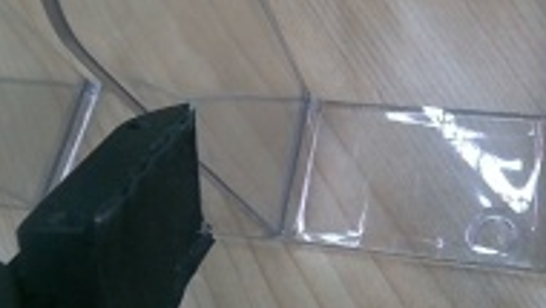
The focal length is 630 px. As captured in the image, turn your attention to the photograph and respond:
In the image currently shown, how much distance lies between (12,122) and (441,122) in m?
0.149

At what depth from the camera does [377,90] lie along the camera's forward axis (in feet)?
0.643

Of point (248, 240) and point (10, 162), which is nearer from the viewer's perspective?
point (248, 240)

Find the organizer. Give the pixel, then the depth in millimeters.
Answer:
(400, 50), 199 millimeters

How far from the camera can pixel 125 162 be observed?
83 mm

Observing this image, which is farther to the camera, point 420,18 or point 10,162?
point 10,162

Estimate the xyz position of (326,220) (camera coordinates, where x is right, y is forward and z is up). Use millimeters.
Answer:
(16, 185, -19)

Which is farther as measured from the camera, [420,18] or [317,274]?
[420,18]

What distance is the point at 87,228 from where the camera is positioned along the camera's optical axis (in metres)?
0.071

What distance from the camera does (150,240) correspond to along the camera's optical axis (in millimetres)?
84

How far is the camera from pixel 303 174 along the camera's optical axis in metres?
0.193

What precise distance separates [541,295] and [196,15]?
147 millimetres

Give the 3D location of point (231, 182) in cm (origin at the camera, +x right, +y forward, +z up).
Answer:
(-1.2, 19.9, -0.9)

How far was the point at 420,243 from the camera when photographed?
0.175 meters

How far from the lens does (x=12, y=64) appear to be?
0.799 ft

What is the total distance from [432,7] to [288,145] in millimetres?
67

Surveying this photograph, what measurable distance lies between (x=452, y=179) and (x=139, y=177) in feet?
0.393

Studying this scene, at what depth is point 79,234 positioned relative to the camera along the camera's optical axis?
71 mm
